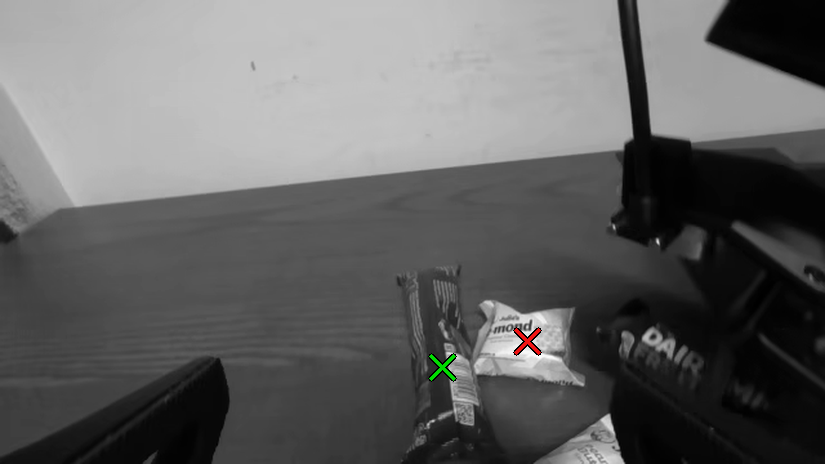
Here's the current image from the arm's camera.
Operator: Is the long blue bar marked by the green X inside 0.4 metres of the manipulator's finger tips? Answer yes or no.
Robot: yes
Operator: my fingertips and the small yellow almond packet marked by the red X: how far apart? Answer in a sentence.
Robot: From the fingertips, the distance to the small yellow almond packet marked by the red X comes to 0.201 metres.
